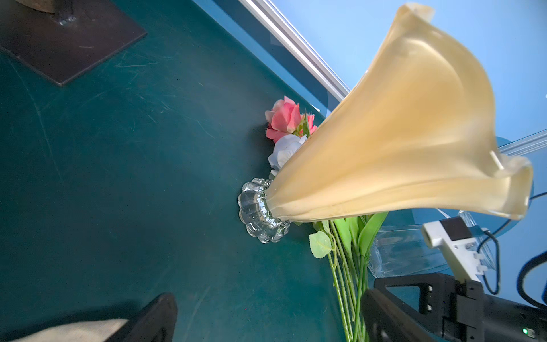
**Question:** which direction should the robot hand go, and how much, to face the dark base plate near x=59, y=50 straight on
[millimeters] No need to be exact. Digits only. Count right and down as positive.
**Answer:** (-198, -111)

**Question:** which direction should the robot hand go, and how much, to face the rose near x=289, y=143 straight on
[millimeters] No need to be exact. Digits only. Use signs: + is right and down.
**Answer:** (+29, -7)

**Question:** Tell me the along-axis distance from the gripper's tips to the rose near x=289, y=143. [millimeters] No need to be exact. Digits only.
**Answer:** 217

